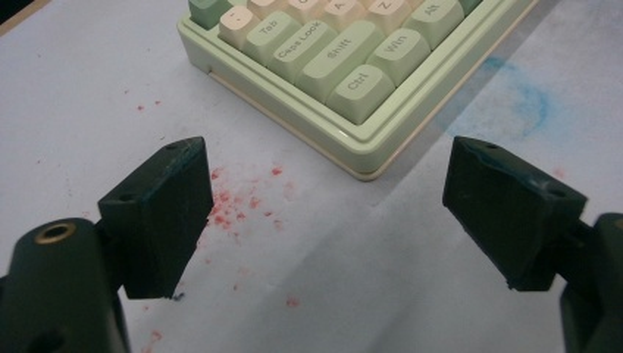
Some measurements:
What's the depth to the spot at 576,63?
I'd say 5.3 inches.
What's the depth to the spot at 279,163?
I'd say 5.9 inches.
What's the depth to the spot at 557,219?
I'd say 2.7 inches.
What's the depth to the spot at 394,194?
I'd say 5.1 inches.
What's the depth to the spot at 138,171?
I'd say 3.2 inches.
